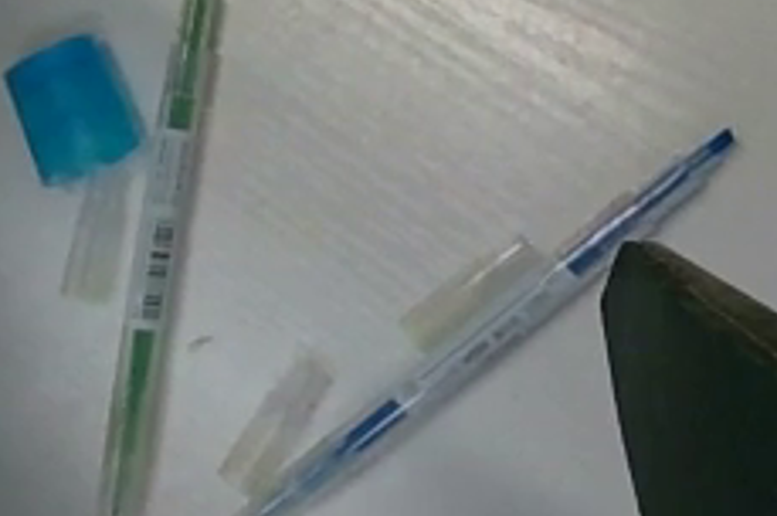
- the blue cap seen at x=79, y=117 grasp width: 2.7 centimetres.
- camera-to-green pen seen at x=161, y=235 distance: 31.8 centimetres.
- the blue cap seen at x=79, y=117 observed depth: 32.3 centimetres.
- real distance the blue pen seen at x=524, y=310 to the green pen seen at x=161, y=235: 8.7 centimetres.
